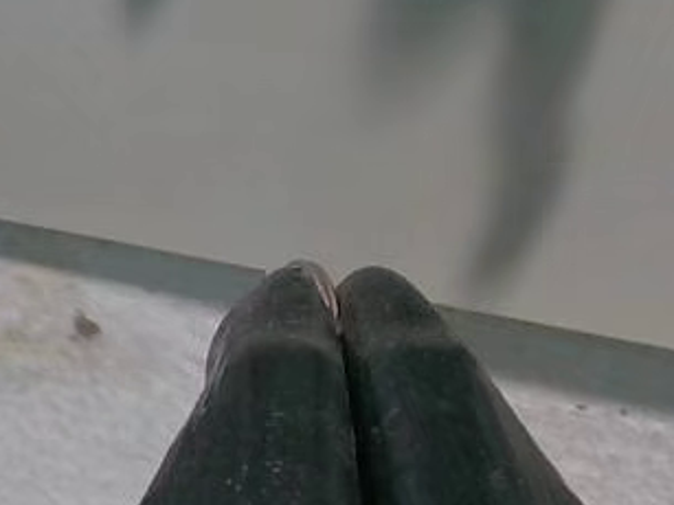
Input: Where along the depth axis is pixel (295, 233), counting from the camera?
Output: about 13.6 cm
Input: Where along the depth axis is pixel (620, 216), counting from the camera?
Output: about 12.3 cm
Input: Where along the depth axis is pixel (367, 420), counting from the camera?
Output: about 7.0 cm
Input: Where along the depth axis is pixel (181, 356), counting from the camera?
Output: about 15.3 cm
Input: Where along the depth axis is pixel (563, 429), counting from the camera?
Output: about 13.9 cm
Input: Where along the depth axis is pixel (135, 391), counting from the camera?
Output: about 15.9 cm
